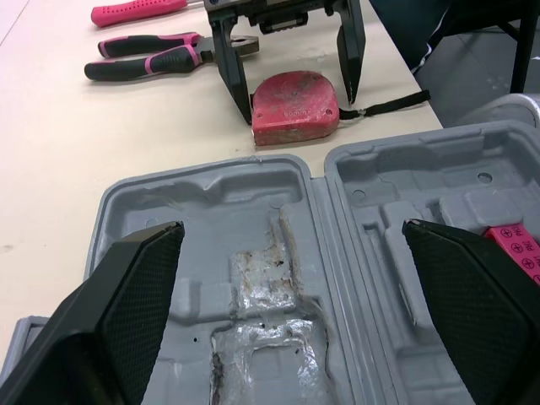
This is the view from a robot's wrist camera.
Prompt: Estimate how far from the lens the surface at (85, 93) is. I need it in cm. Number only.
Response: 31.3

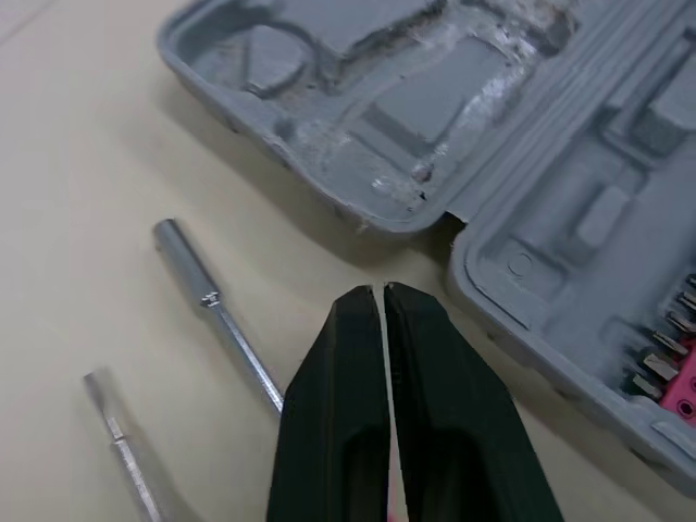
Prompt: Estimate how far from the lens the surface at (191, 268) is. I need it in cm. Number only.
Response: 15.0

